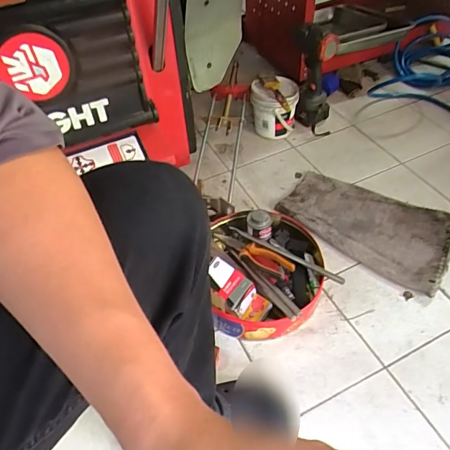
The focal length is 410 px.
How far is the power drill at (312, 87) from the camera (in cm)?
109.8
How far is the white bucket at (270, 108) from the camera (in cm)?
112.3
